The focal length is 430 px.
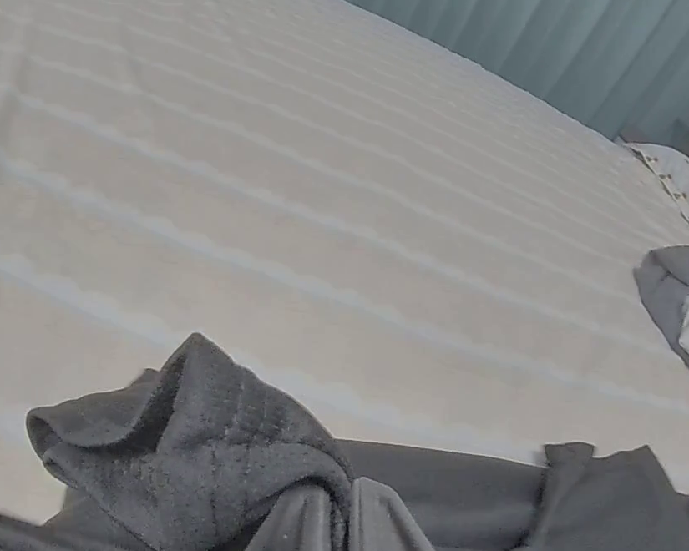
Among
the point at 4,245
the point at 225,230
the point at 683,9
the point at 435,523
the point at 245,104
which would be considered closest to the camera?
the point at 435,523

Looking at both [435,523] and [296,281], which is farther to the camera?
[296,281]

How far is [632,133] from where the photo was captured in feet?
4.71

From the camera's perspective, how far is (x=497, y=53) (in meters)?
1.39

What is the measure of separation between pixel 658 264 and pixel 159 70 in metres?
0.66

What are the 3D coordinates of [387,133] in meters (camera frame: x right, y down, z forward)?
(0.053, -0.176, 0.520)

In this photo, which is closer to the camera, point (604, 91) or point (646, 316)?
point (646, 316)

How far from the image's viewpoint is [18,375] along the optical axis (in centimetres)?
17.9

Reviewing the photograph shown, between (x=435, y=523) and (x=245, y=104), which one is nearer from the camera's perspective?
(x=435, y=523)

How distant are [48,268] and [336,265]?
0.19 m

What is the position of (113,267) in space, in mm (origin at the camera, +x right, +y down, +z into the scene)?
(-139, -4, 244)

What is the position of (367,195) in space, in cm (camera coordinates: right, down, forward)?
(2.1, -7.4, 40.1)

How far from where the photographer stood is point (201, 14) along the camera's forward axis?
23.43 inches

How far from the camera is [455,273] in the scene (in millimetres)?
373

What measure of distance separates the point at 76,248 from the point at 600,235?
25.35 inches

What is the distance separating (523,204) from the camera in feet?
1.77

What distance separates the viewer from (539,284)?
1.371 ft

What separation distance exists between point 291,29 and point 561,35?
1.12 metres

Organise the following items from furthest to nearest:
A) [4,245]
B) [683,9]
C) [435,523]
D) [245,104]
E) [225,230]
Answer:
[683,9], [245,104], [225,230], [4,245], [435,523]

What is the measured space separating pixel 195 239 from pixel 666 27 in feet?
5.79

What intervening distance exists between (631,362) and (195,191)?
1.451ft

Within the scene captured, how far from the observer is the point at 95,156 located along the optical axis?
0.979ft

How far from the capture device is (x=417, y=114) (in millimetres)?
615
